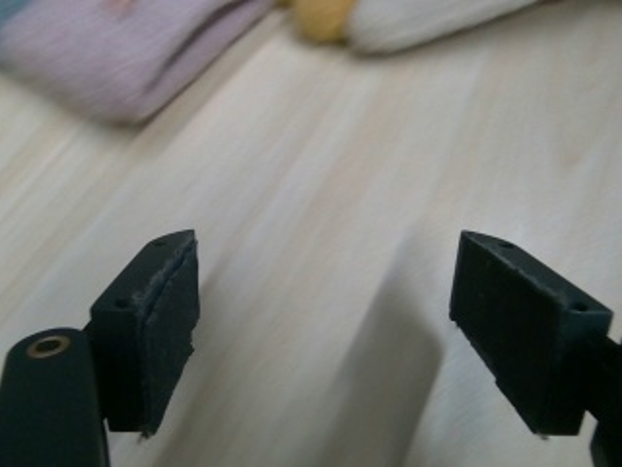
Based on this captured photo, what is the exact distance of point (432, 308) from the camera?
0.384 feet

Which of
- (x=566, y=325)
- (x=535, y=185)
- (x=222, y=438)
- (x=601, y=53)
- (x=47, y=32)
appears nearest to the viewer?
(x=566, y=325)

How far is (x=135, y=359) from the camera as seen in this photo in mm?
63

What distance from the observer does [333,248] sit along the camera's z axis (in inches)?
4.73

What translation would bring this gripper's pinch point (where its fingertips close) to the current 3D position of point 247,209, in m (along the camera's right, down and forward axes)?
(-0.022, -0.015, 0.008)

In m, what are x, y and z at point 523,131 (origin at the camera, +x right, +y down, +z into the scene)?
(0.073, -0.035, 0.147)

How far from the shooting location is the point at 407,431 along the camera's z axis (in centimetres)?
10.3

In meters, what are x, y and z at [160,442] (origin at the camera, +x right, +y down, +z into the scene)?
(-0.035, 0.048, 0.095)

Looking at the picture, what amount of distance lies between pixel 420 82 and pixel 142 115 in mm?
94

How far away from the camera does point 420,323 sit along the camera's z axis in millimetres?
115

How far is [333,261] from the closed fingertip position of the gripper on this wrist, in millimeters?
5

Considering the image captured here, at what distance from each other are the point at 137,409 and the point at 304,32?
0.13m

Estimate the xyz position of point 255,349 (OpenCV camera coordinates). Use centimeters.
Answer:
(-1.4, 2.9, 10.6)

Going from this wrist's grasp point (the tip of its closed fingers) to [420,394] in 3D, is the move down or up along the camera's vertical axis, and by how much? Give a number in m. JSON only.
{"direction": "down", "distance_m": 0.033}

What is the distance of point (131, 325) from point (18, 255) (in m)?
0.07

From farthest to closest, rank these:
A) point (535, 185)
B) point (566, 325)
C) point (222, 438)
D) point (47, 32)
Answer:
1. point (535, 185)
2. point (47, 32)
3. point (222, 438)
4. point (566, 325)

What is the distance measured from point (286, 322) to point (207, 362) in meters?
0.02

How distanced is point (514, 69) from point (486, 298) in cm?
11.2

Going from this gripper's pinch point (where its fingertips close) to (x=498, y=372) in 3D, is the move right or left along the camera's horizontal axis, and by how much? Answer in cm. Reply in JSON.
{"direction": "right", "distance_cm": 3.1}

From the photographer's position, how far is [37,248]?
10.8 cm

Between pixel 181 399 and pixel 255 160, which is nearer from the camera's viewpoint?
pixel 181 399

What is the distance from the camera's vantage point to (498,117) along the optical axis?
14.8 cm

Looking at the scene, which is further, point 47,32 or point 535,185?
point 535,185

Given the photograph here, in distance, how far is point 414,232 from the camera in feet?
0.41

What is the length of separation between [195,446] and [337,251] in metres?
0.06

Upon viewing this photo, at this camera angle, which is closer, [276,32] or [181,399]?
[181,399]

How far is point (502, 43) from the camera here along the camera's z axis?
164mm
